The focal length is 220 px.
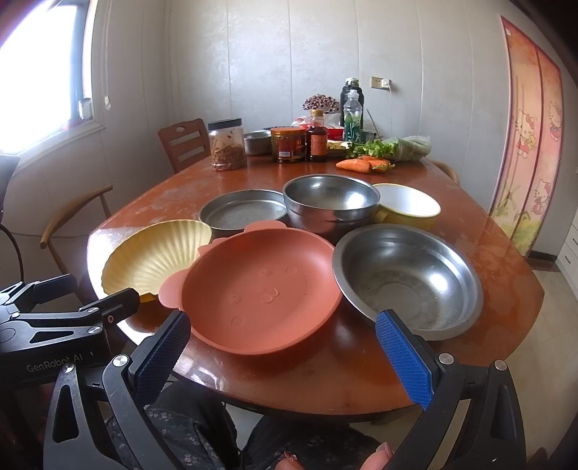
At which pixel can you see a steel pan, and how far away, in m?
[242,213], 0.348 m

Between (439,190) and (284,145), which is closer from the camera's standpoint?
(439,190)

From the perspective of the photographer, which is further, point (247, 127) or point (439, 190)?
point (247, 127)

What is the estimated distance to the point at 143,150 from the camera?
111.3 cm

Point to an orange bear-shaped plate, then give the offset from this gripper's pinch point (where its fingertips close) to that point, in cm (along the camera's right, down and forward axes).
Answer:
(260, 293), offset (-2.4, 0.7, 7.7)

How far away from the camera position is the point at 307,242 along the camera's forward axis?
0.240 m

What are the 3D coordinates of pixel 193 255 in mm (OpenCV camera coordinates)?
(-111, 10, 258)

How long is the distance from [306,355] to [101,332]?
0.142 m

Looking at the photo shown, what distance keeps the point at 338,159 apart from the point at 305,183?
1.282 feet

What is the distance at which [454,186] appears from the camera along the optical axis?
48.5cm

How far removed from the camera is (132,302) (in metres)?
0.129

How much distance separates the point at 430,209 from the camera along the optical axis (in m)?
0.277

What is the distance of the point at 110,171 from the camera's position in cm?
88.9

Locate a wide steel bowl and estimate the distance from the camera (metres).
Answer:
(408, 278), 0.216 metres

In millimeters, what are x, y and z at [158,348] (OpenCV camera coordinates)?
(-52, 42, 74)

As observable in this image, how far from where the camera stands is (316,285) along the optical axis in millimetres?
209

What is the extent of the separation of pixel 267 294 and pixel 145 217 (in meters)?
0.325

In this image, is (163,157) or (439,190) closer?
(439,190)

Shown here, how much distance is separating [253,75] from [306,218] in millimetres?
1340

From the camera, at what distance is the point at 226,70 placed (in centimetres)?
106.4
